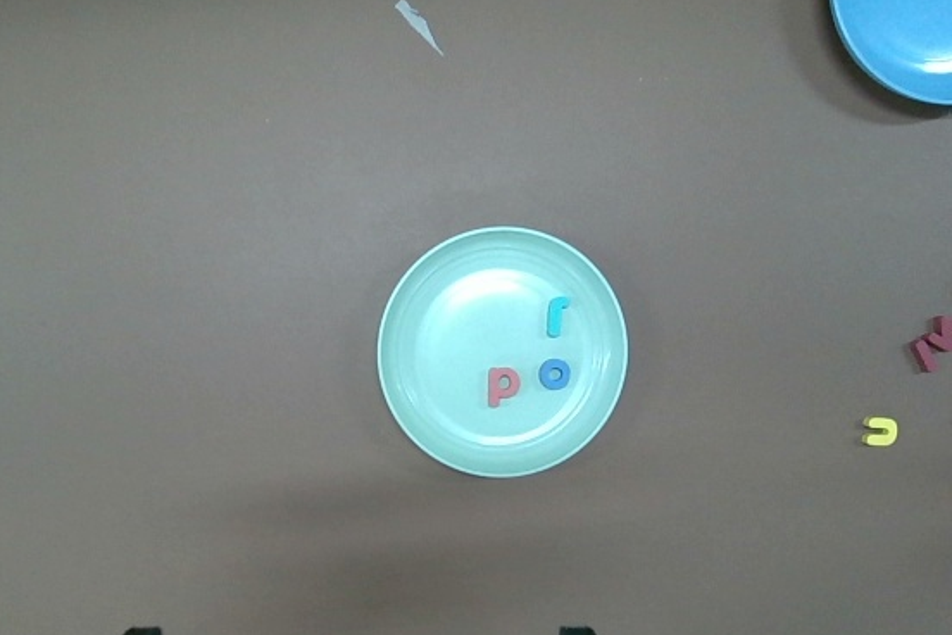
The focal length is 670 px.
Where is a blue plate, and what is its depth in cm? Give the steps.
Position in the image: (501, 342)
Edge pixels: (502, 228), (502, 477)
Span in the image = 477 − 228 = 249 px
Real span ≈ 19.8 cm
Distance from the camera = focal length × real span / span in the image = 670 × 19.8 / 249 = 53.3 cm
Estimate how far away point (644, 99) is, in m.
0.533
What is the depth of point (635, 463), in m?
0.559
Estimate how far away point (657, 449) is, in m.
0.557
